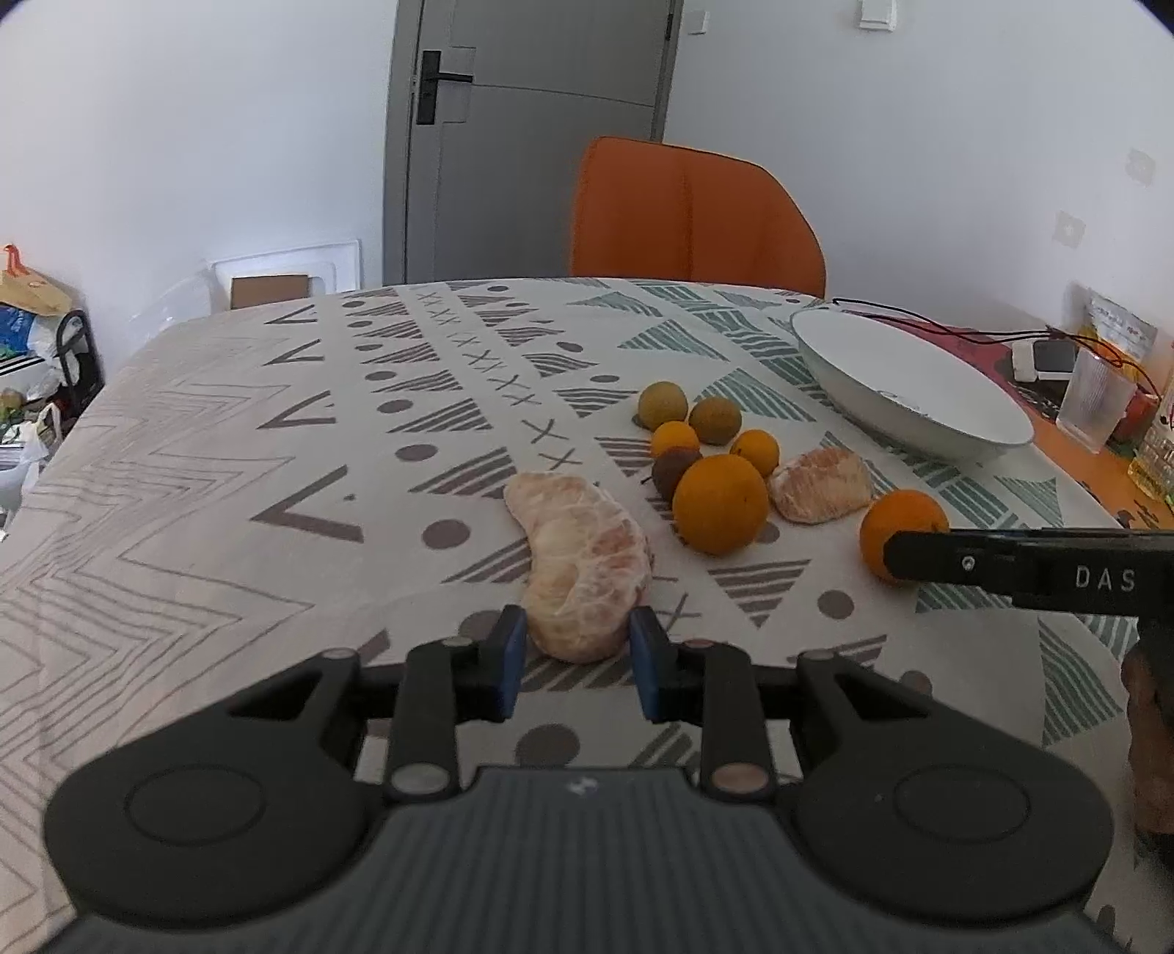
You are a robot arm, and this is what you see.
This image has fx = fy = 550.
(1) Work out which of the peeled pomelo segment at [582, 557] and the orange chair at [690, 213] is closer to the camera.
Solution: The peeled pomelo segment.
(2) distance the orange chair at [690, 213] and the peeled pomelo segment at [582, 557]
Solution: 78.9 cm.
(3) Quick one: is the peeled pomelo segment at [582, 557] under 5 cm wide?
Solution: Yep.
